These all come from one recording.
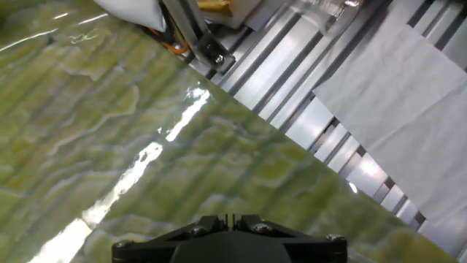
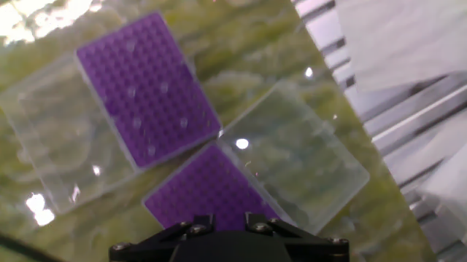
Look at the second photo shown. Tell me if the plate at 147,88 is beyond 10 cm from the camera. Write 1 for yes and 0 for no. 1
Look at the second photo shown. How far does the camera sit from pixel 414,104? Depth: 32.8 cm.
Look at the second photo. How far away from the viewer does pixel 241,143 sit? Roughly 31.9 cm.
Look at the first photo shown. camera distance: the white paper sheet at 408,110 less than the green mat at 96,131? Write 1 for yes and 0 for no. 1
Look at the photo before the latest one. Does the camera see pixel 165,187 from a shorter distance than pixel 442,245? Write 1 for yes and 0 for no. 0
